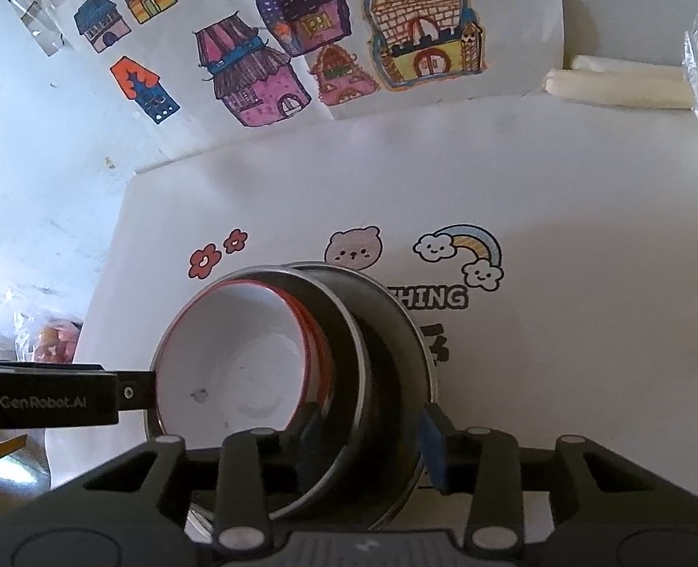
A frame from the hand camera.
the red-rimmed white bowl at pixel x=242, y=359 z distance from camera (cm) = 19.1
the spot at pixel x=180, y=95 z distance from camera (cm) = 34.6
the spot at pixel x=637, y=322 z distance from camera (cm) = 19.5
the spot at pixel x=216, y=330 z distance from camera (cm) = 18.9
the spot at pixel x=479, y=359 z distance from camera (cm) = 22.1
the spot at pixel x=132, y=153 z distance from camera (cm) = 41.9
